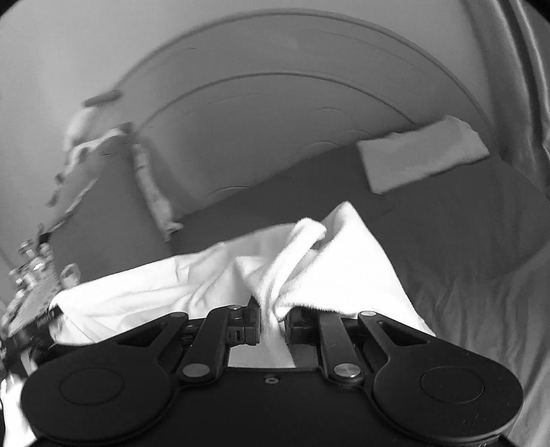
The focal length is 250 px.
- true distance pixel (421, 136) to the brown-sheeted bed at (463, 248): 28.8 cm.
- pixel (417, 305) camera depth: 26.9 cm.
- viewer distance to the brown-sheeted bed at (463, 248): 27.2 cm.
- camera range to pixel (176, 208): 86.7 cm.
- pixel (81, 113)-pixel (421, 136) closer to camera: Pixel (421, 136).
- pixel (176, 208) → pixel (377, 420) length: 90.8 cm.
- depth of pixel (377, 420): 3.9 cm.
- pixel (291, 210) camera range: 56.0 cm.
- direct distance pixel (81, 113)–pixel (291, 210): 77.2 cm.
